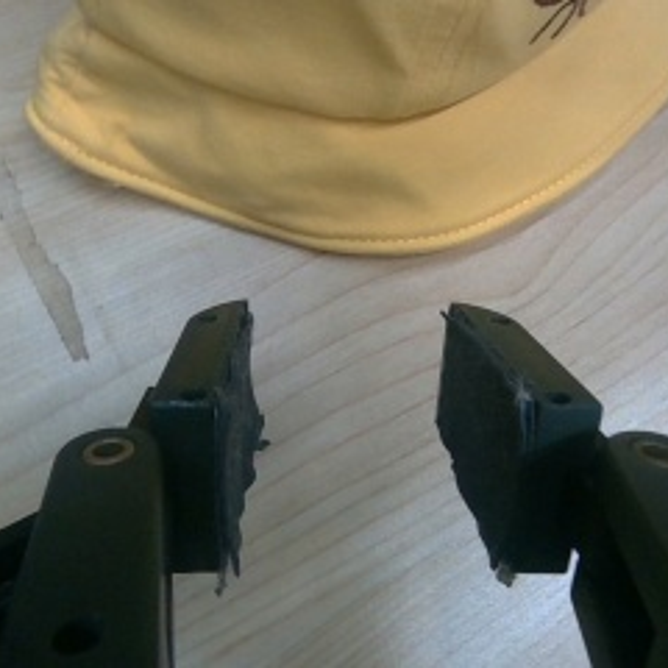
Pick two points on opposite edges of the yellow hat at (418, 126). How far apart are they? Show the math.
Real size: about 17.9 cm
Opposite edges: (34, 126), (638, 126)
Apparent size = 638 - 34 = 604 px
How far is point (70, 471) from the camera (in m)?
0.07
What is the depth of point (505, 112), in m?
0.17
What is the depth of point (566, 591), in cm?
15.3
